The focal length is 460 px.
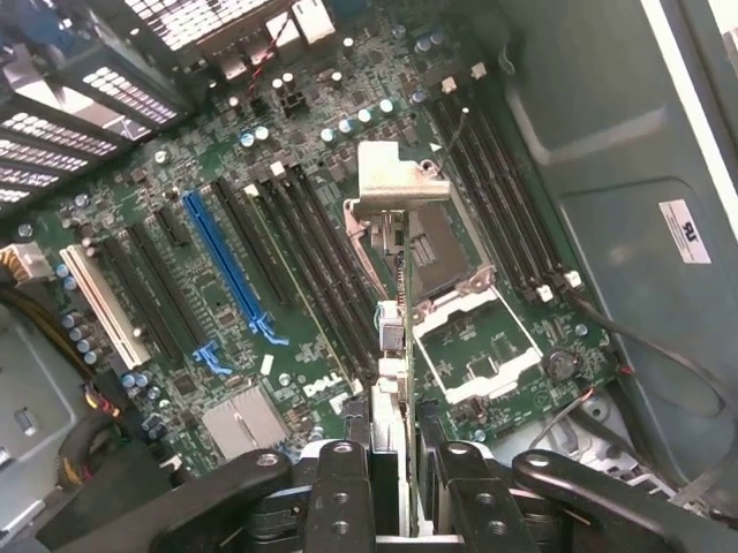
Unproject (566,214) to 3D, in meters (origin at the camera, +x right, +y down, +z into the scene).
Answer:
(0.129, -0.044, 0.292)

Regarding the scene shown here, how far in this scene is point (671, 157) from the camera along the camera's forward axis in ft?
0.598

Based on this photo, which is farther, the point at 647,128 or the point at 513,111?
the point at 513,111

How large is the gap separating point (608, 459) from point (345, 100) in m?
0.319

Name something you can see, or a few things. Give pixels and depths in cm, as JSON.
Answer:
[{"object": "CPU socket", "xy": [472, 323], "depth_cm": 30.7}, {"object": "gpu", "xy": [397, 184], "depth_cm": 12.5}]

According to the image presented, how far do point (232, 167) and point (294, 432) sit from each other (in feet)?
0.596

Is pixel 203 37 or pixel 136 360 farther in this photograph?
pixel 136 360

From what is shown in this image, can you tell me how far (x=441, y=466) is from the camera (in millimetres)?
104

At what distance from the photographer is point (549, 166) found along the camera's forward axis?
0.935ft

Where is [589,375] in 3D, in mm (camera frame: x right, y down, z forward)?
(155, 65, 315)

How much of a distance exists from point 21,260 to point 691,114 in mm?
341

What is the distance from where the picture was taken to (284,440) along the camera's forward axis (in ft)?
1.012

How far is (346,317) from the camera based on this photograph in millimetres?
301

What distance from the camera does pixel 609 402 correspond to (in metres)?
0.334

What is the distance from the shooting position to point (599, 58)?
0.641ft

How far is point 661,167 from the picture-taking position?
19.1cm

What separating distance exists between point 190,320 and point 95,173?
11.2 centimetres

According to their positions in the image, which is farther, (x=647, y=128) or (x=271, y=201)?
(x=271, y=201)
